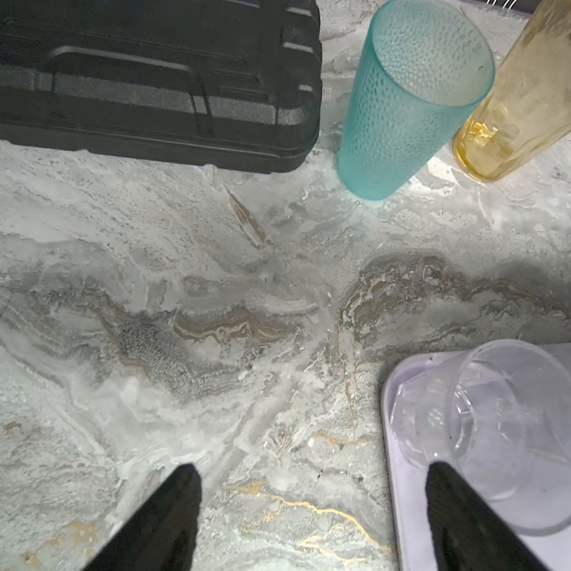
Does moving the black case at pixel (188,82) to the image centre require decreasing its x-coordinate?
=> No
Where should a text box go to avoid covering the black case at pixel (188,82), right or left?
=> Right
